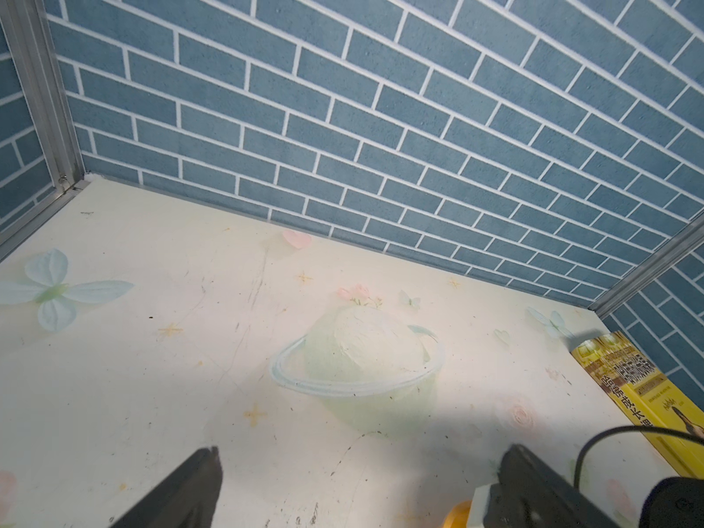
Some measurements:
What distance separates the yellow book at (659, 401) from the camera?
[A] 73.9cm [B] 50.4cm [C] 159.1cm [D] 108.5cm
[B]
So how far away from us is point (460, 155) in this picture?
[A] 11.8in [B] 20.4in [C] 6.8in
[B]
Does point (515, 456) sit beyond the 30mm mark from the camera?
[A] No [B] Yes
[B]
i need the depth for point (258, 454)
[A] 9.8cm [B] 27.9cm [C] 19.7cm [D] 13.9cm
[B]
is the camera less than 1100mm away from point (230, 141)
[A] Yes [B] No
[A]
